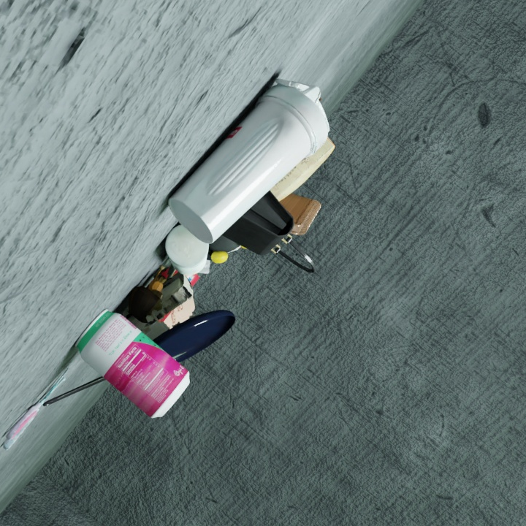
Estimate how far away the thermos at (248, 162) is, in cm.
78.9
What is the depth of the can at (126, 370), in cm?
99.9
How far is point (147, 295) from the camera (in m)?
1.110
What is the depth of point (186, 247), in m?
1.074
